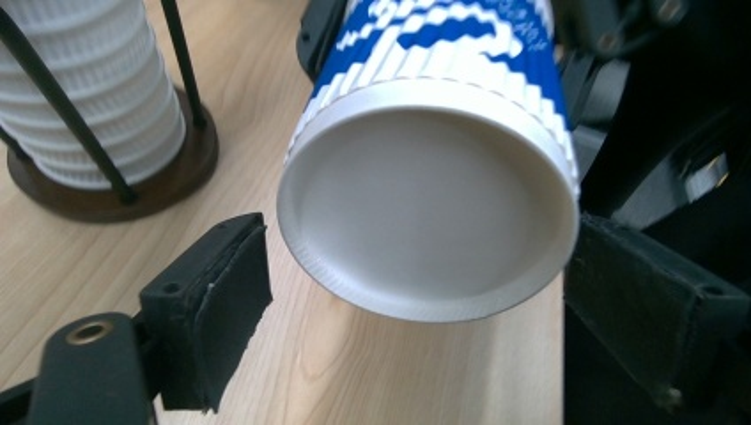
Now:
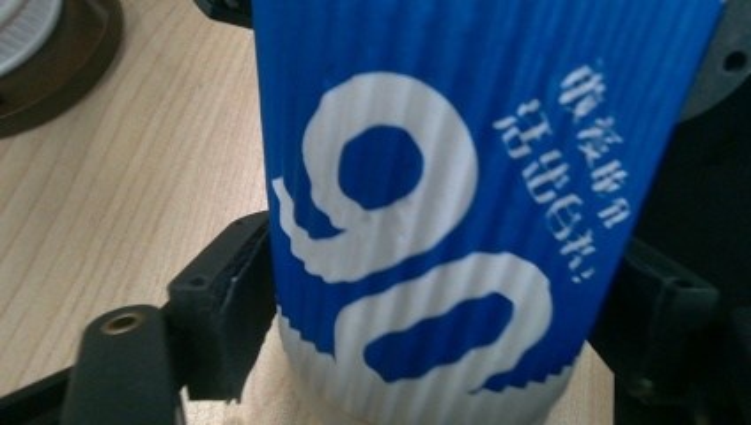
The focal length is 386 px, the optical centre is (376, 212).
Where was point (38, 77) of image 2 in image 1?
[161, 183]
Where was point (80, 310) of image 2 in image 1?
hidden
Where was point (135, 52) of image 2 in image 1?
[223, 170]
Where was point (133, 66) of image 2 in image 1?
[221, 180]
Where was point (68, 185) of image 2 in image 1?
[165, 258]
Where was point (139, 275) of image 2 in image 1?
hidden
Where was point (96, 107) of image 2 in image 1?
[192, 205]
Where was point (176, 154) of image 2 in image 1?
hidden
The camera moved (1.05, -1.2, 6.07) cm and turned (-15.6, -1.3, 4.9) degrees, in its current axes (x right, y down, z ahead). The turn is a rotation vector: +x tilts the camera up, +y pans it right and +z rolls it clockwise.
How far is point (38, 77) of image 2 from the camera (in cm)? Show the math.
In image 1: (161, 183)
Lens distortion: small
Without the rotation = (161, 183) rotated by (15.6, 1.3, -4.9) degrees = (155, 93)
Parallax in x = 155 − 38 = 117 px
Pixels from centre = 155 − 376 = -221 px
Depth = (focal length × move right − pixels from centre × move ahead) ÷ parallax = (386 × 1.05 − (-221) × 6.07) ÷ 117 = (405.3 − (-1341.47)) ÷ 117 = 1746.77 ÷ 117 = 14.9 cm
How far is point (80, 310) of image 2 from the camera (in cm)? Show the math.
In image 1: hidden, so can't triangulate
Depth ≈ 13.3 cm
